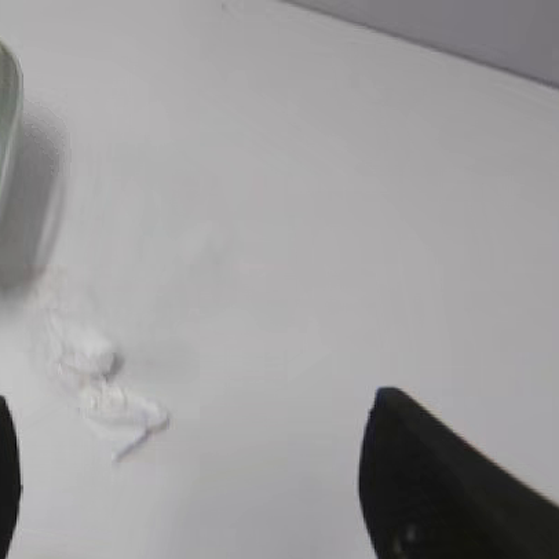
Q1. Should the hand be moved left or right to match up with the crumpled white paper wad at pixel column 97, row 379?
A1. left

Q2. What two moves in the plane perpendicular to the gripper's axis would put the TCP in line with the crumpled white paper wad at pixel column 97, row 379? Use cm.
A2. left: 5.9, down: 14.8

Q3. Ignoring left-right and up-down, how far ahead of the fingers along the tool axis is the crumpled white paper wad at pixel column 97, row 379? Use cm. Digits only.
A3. 27.4

